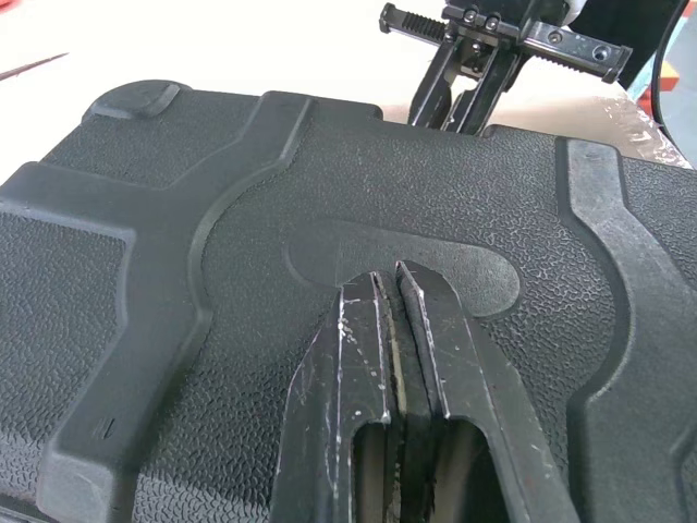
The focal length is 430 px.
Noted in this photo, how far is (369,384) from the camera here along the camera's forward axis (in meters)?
0.059

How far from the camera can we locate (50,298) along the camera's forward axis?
11.6cm

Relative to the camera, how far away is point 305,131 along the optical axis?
0.162 m

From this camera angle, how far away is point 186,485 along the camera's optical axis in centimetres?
8.8

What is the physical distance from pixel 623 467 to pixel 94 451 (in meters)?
0.113

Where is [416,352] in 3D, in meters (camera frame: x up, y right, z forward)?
(-0.014, 0.011, 0.069)

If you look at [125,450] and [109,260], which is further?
[109,260]

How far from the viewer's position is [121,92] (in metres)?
0.174

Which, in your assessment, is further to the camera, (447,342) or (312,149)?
(312,149)

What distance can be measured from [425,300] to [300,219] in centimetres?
7.1

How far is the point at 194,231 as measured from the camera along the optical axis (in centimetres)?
13.0

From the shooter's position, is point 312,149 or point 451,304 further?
point 312,149

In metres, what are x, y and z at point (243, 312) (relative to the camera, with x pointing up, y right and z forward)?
(-0.013, -0.028, 0.113)

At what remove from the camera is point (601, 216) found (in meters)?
0.137

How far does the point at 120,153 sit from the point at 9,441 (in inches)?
3.97

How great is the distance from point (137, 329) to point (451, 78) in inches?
6.78

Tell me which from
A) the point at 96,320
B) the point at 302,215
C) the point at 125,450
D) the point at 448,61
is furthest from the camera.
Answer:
the point at 448,61

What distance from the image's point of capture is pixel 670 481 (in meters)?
0.090

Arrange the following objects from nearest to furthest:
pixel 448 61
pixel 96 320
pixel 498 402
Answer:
pixel 498 402
pixel 96 320
pixel 448 61

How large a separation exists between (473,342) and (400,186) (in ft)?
0.289

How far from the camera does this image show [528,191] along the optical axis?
0.145 m

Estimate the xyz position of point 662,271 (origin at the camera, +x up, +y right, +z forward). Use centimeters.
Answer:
(-0.2, 9.2, 12.4)
